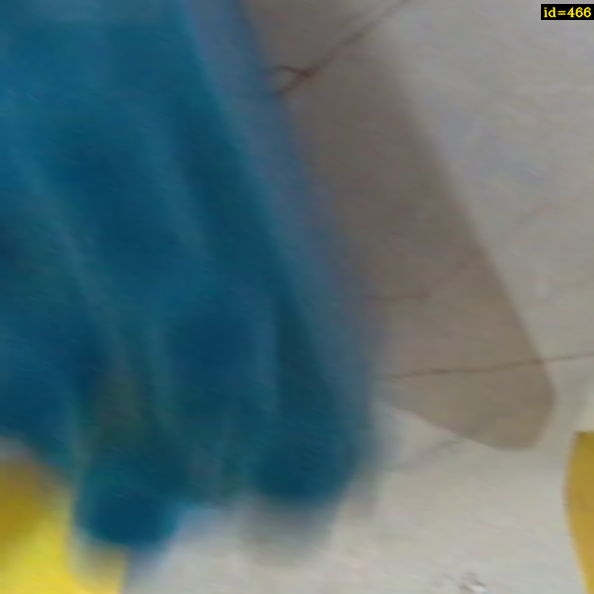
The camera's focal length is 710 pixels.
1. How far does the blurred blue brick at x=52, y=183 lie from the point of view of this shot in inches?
Approximately 2.7 inches.
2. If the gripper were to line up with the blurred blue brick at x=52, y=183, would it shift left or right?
Confirmed: left.
